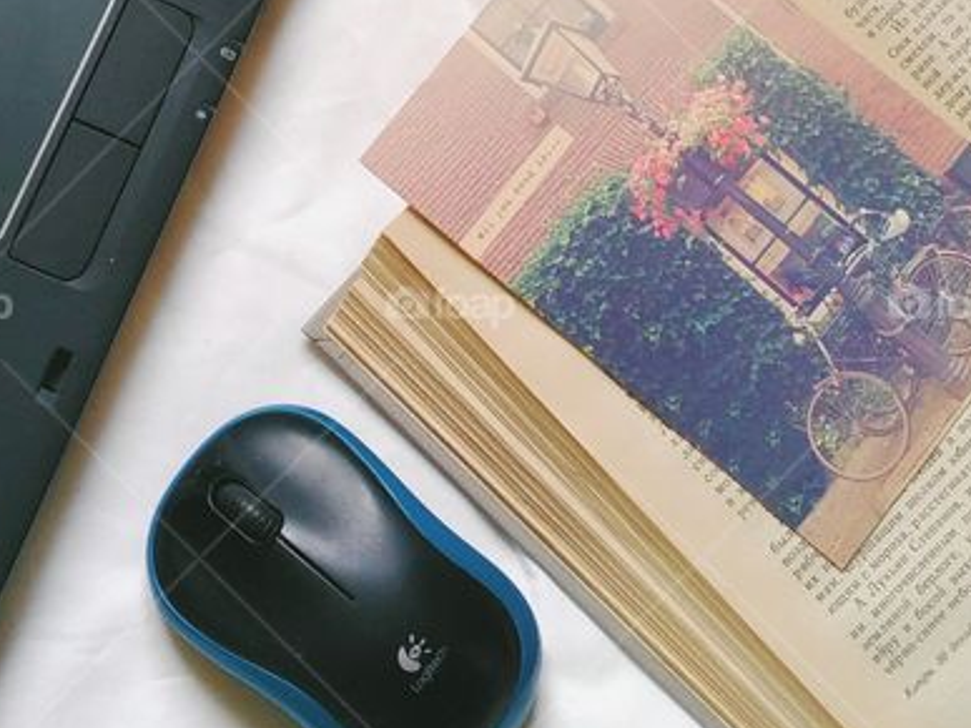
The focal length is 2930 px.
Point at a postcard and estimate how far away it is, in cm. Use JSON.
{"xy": [728, 212], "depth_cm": 64.9}
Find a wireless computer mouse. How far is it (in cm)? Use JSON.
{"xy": [342, 601], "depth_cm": 61.8}
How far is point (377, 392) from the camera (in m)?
0.648
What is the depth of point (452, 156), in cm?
64.6
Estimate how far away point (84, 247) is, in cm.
61.9
